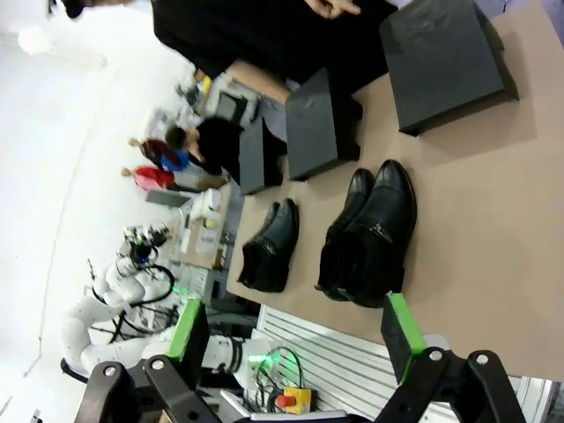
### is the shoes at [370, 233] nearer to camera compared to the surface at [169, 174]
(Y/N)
Y

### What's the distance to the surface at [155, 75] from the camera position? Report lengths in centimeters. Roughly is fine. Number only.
516

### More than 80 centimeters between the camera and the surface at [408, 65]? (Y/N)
N

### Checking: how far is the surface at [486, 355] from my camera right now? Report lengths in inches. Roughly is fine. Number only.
4

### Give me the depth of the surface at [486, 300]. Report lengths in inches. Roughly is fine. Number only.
14

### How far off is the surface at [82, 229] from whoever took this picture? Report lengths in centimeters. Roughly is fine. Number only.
419

